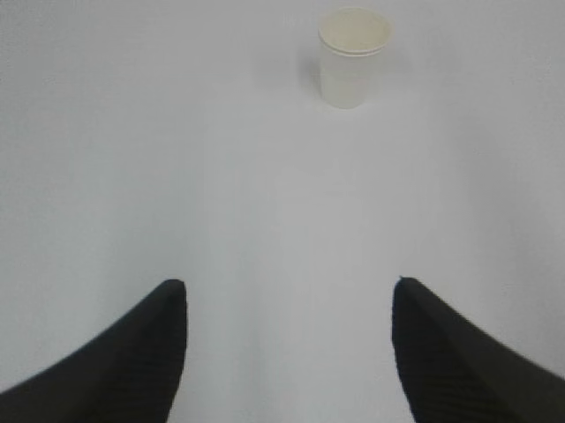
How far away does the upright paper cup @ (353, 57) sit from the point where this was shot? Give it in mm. 428 mm
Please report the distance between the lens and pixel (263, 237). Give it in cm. 40.9 cm
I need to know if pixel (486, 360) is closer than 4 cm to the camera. no
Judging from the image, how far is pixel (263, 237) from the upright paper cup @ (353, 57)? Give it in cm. 19.7 cm
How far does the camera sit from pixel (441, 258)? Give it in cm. 39.8 cm
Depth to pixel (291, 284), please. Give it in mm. 384 mm
